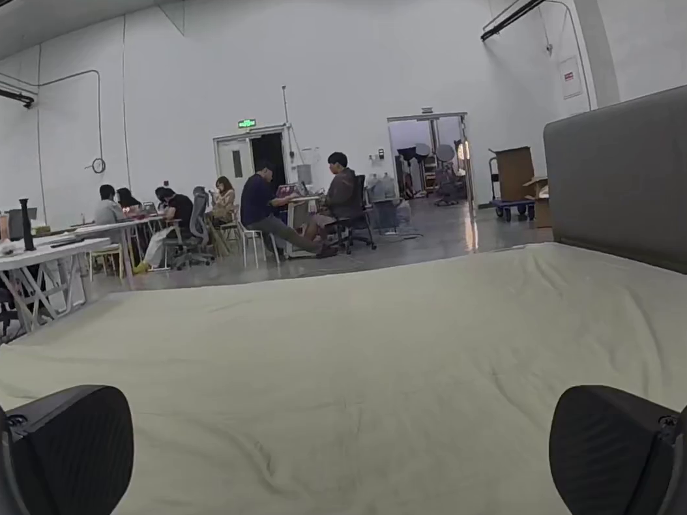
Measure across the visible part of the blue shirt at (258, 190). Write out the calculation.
True size ≈ 54.8 cm
Endpoints: (258, 173), (258, 221)
Size in the image = 221 - 173 = 48 px
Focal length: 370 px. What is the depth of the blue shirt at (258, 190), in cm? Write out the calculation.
Distance from the camera = focal length × true size / size in the image = 370 × 54.8 / 48 = 422.4 cm
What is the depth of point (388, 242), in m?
5.11
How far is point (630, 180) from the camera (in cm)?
92.5
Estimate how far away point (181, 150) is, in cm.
693.5
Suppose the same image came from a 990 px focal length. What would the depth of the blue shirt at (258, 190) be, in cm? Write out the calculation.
Distance from the camera = focal length × true size / size in the image = 990 × 54.8 / 48 = 1130.2 cm
